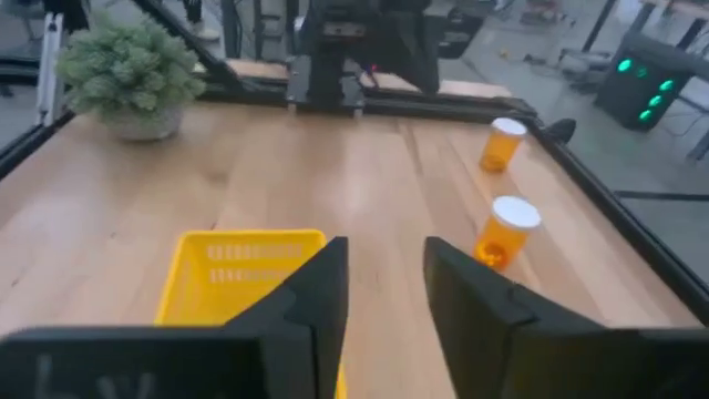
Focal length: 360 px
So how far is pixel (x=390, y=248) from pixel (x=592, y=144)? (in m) 2.879 m
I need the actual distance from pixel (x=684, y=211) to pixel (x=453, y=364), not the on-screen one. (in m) 2.791 m
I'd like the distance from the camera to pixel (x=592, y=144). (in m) 2.630 m
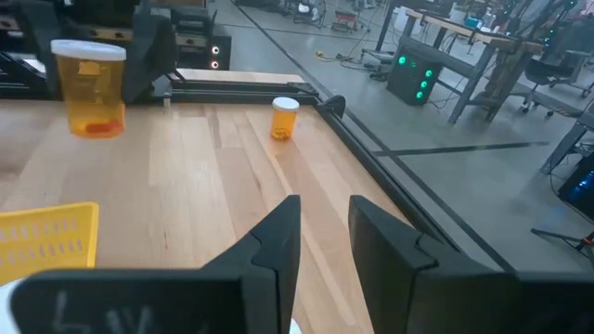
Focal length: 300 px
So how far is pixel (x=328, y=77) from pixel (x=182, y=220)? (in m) 3.560 m
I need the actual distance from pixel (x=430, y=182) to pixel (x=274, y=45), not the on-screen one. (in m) 2.859 m
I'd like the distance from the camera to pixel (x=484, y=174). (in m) 2.420 m
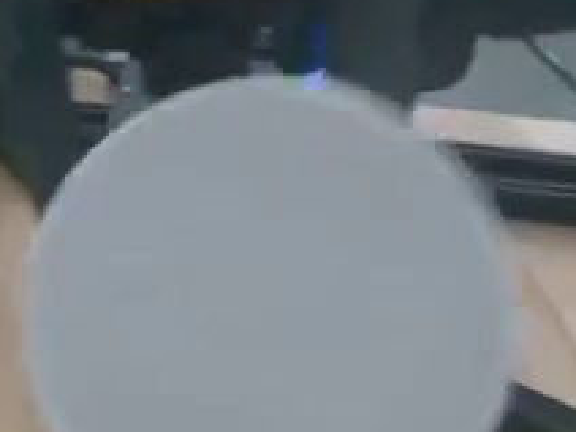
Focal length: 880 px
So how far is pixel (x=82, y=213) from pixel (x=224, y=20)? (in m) 0.119 m
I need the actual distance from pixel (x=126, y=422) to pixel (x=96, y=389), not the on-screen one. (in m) 0.004 m
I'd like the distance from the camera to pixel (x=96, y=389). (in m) 0.069 m
